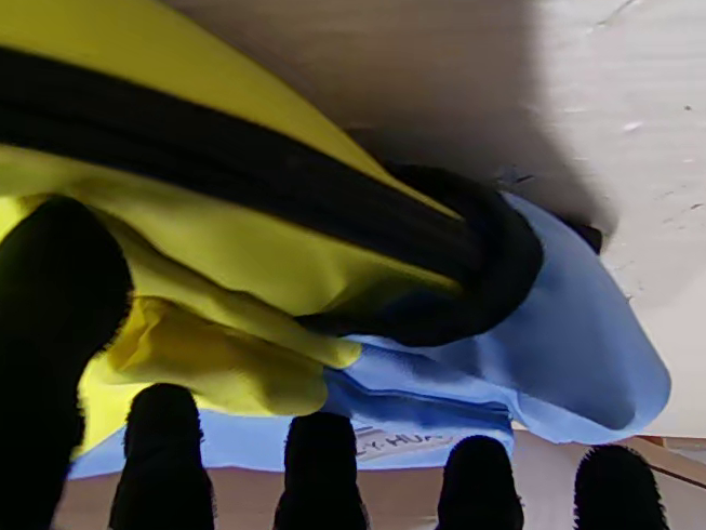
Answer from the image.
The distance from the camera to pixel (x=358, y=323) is 5 inches.
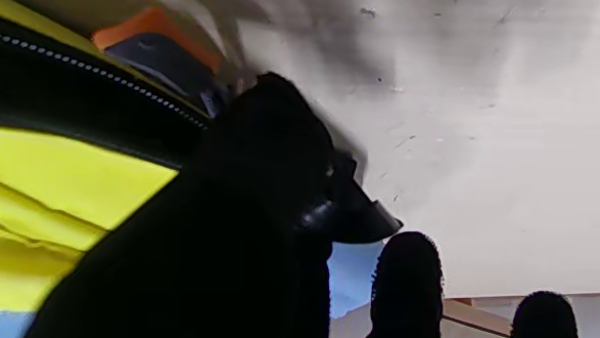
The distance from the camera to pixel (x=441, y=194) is 11 inches.
